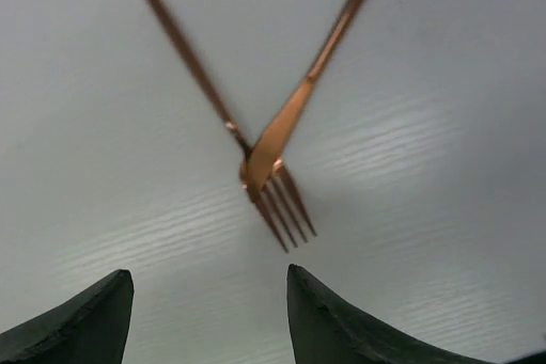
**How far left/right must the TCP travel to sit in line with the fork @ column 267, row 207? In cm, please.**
3.2 to the right

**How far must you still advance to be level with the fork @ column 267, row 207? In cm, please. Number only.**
8.6

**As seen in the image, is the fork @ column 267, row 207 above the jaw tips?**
yes

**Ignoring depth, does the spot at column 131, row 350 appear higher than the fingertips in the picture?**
no

